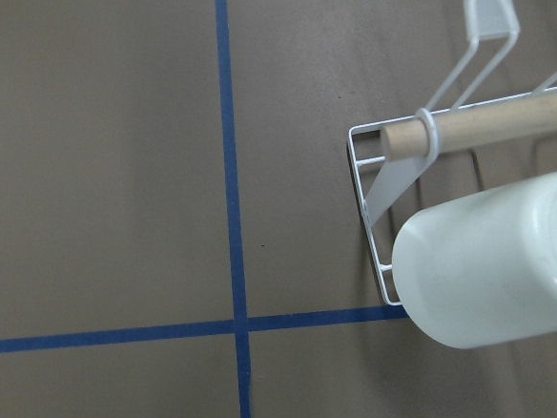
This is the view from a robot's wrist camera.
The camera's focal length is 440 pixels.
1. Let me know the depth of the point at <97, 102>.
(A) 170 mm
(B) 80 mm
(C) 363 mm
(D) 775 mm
C
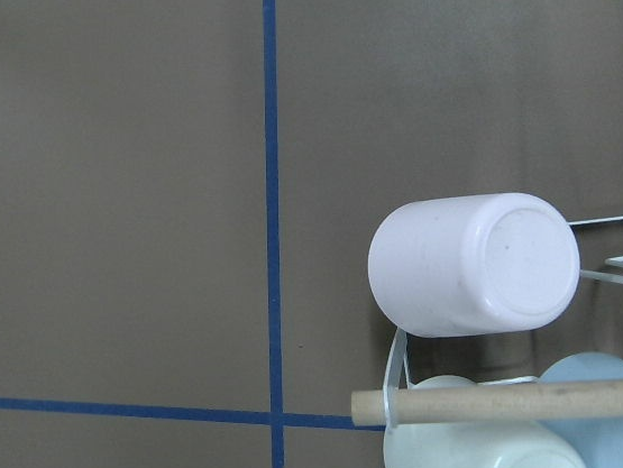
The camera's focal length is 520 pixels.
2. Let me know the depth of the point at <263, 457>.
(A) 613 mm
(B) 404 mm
B
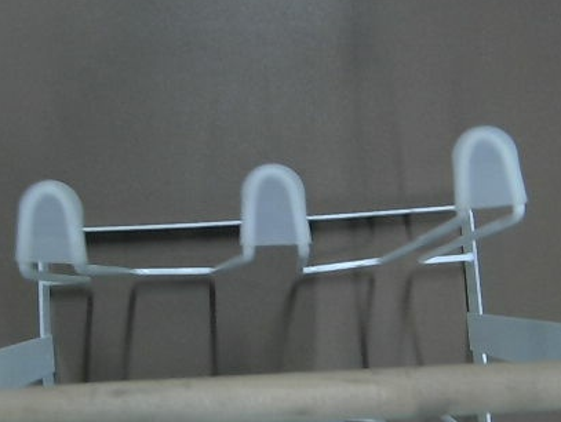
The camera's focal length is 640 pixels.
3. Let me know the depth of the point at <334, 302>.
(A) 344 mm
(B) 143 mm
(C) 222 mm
A
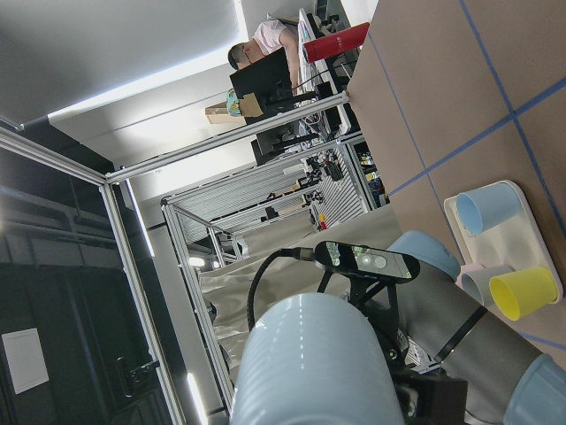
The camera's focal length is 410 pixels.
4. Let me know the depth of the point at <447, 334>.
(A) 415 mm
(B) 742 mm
A
